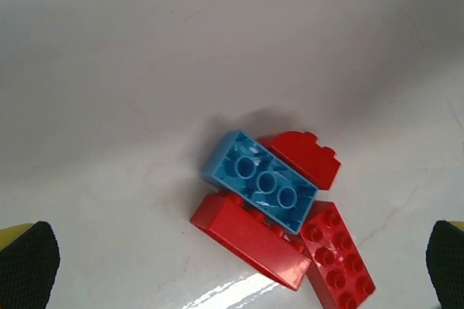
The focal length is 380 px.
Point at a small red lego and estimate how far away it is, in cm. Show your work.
Location: (239, 228)
Endpoints: (203, 201), (305, 273)
Apparent span = sqrt((305 - 203)^2 + (273 - 201)^2) = 125 px
Real span: about 6.9 cm
Depth = focal length * real span / apparent span = 380 * 6.9 / 125 = 21.0 cm
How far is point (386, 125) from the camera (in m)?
0.30
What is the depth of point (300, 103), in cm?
26.6
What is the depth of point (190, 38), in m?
0.24
